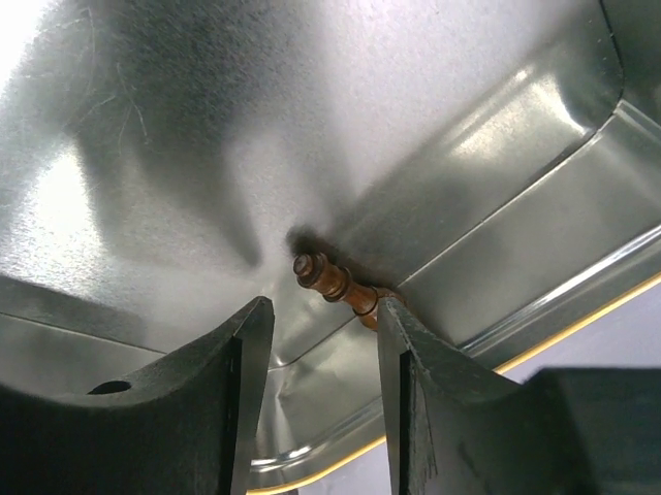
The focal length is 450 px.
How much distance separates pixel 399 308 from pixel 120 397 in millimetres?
79

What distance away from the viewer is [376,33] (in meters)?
0.106

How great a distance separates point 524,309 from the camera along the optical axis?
0.139 metres

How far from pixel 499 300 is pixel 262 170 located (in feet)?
0.286

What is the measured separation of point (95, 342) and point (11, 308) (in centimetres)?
3.0

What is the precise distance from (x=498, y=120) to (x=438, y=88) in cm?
2.5

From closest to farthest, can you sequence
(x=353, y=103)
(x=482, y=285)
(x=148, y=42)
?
(x=148, y=42) < (x=353, y=103) < (x=482, y=285)

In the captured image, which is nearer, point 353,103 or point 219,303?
point 353,103

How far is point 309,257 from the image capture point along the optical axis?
0.487 feet

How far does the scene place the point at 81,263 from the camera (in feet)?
0.443

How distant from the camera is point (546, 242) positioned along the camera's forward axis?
14.4cm

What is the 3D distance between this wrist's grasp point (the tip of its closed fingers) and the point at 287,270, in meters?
0.020

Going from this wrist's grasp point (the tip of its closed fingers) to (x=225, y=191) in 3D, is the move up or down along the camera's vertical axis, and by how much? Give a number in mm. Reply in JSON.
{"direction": "up", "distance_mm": 35}

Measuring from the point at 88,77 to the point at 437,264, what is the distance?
128mm

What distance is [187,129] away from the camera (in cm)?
11.2

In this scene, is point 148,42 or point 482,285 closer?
point 148,42

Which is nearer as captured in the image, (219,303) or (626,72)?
(626,72)

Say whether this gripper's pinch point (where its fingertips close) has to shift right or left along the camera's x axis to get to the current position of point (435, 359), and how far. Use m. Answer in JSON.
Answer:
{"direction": "right", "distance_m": 0.024}

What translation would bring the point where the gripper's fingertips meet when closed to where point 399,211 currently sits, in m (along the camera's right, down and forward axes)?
(0.026, -0.031, 0.003)

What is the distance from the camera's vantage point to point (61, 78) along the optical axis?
97mm

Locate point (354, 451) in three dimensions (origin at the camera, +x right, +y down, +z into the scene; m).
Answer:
(0.009, 0.074, 0.161)

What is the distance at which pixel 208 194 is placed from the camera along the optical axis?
12.8cm

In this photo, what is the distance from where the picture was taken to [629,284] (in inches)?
4.76

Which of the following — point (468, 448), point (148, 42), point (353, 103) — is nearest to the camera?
point (468, 448)

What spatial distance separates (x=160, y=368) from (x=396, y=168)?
88 mm

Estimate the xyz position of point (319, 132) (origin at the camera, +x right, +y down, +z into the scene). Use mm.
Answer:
(-3, -31, 122)

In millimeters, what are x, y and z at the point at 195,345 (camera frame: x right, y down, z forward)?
(-30, 22, 100)
